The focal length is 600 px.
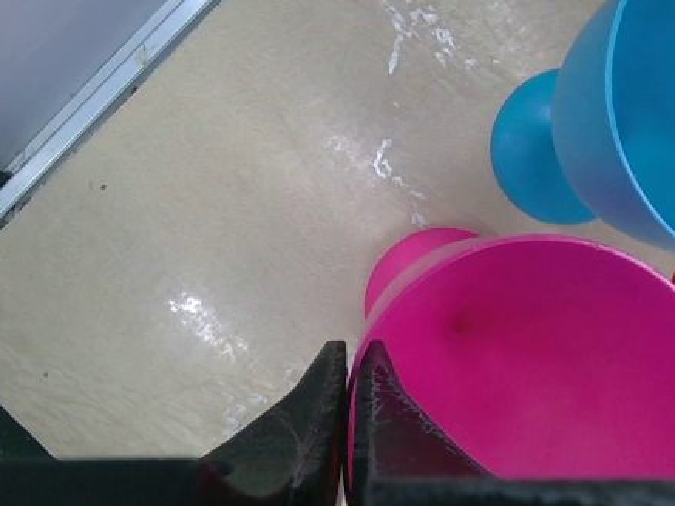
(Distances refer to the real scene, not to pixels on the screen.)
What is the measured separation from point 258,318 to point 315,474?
0.236 meters

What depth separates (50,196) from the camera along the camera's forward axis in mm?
311

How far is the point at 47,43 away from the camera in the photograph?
0.975 ft

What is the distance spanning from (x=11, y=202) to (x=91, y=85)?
7.6 cm

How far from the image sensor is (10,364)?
0.323m

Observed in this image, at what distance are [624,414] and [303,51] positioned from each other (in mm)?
218

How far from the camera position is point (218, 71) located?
11.65 inches

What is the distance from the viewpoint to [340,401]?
104mm

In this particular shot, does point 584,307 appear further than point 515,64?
No

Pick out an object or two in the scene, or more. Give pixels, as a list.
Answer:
- magenta wine glass (567, 372)

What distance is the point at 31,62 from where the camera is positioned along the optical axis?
0.985 feet

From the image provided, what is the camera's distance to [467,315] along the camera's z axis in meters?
0.174

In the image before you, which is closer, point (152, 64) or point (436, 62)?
point (436, 62)

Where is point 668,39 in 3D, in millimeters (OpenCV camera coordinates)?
(104, -67, 180)

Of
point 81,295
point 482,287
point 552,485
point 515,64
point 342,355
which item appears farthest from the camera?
point 81,295

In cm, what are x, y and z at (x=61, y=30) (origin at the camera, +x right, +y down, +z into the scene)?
(-13.1, -10.6, 29.6)

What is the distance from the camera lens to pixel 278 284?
0.993 ft

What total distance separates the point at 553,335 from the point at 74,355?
250mm
